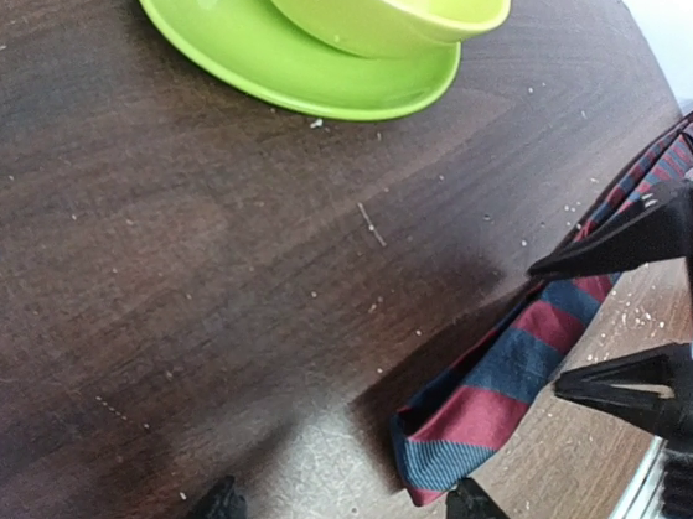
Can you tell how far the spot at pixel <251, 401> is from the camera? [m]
0.123m
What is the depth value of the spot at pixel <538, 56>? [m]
0.252m
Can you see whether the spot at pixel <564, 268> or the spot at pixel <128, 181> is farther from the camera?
the spot at pixel <564, 268>
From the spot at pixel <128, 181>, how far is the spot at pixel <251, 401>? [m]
0.080m
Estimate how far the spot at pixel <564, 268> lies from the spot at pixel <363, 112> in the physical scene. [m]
0.100m
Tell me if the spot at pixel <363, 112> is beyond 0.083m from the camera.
yes
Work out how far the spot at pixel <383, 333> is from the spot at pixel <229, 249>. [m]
0.062m
